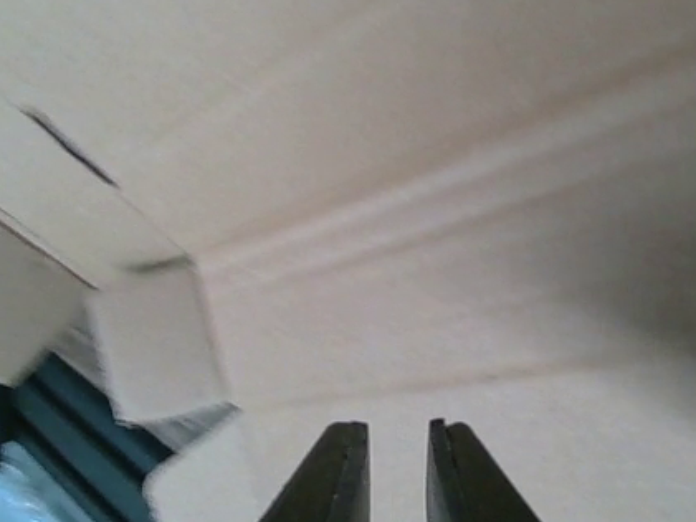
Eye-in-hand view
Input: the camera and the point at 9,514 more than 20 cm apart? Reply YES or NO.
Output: YES
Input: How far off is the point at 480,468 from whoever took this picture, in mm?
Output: 77 mm
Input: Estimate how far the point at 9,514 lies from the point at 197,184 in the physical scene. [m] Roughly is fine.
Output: 0.26 m
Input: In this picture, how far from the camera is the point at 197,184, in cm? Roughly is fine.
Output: 18 cm
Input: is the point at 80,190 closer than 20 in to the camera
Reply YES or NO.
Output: YES
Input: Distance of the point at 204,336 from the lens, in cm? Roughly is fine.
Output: 20 cm
